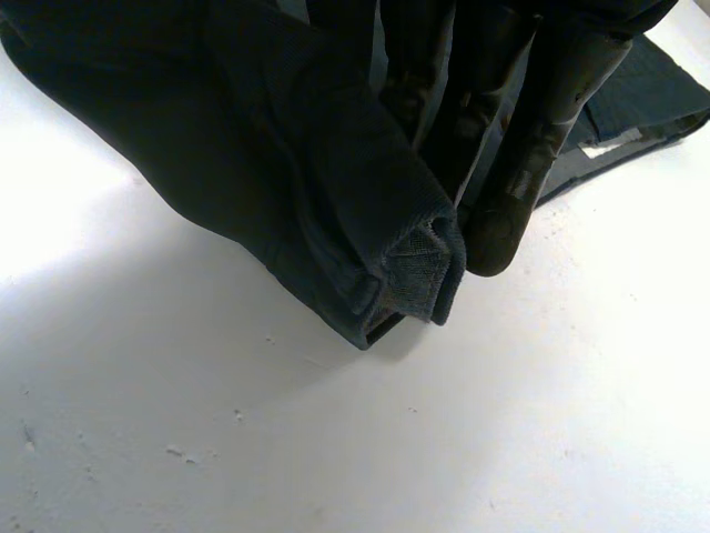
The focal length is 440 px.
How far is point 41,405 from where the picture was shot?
4.05 inches

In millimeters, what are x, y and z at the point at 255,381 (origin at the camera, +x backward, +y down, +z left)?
(-123, 33, 27)

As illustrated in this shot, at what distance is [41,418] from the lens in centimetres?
10.2

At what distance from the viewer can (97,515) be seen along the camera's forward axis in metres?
0.098

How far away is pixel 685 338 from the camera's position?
0.207 metres

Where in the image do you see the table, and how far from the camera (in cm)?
[222,421], 11.5 cm

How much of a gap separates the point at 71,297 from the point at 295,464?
75mm

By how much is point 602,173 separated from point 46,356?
0.881 ft

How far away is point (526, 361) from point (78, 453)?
0.470ft

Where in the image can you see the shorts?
(277, 144)

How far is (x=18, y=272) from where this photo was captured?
11.3cm

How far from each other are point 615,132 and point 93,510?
0.994 ft

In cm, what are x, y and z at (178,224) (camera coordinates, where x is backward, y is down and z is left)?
(-13.5, -1.2, 5.3)

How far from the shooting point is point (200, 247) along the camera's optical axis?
13.4 cm

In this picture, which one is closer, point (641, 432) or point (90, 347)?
point (90, 347)

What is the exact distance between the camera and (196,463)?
109 mm

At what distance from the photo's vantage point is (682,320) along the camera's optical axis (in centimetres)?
21.3

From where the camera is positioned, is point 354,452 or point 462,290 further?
point 462,290
